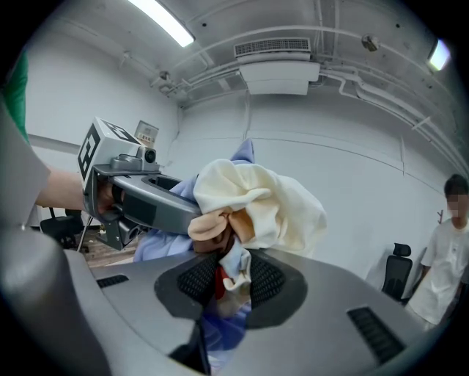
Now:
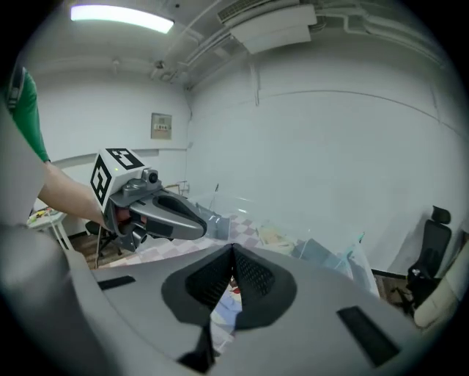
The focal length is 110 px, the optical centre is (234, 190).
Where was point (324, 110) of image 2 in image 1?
[303, 160]
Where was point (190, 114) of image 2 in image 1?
[176, 132]
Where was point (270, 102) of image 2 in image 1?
[255, 143]
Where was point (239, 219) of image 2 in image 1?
hidden
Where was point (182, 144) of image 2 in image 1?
[161, 160]
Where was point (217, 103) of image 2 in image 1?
[206, 131]
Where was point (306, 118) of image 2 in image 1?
[286, 165]
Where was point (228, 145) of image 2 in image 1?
hidden
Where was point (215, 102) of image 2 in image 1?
[204, 129]
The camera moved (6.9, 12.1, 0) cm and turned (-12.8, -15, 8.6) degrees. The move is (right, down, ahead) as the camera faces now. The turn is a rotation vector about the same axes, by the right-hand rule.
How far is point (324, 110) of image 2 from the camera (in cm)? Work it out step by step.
Match in image 1: (303, 160)
Lens distortion: too large to triangulate
Estimated depth ≈ 87.3 cm
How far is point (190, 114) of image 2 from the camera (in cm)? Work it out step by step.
Match in image 1: (176, 132)
Lens distortion: too large to triangulate
Estimated depth ≈ 227.0 cm
